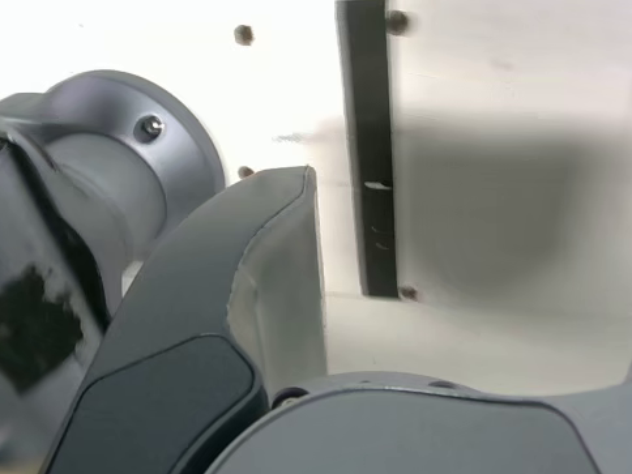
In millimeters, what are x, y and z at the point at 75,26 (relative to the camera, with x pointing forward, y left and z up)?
(226, 110, 96)

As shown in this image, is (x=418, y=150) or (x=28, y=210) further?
(x=418, y=150)

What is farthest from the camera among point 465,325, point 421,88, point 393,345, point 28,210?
point 393,345

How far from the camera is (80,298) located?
19.0 cm

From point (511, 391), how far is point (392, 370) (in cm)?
6.7

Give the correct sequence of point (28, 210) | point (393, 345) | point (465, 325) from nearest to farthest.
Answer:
point (28, 210), point (465, 325), point (393, 345)

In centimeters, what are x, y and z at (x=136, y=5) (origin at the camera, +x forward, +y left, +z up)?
(21.4, 7.7, 10.0)

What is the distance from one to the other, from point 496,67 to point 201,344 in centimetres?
17.0

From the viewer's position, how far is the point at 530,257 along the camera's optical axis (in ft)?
0.786

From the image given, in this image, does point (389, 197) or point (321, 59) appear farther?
point (389, 197)

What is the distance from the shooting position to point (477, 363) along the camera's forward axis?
286 mm

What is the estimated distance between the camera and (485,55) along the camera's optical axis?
19.4cm

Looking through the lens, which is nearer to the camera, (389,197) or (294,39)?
(294,39)

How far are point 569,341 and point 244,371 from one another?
9.49 inches

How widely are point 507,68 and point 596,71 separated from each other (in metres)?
0.031

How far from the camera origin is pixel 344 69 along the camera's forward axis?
8.24 inches

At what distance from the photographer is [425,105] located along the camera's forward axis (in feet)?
0.690

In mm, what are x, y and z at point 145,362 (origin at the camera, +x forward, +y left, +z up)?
(72, 24, -18)

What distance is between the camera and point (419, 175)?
9.01 inches

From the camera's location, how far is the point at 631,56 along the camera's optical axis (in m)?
0.182

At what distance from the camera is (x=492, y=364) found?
0.284 metres

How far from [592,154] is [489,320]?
0.101 m
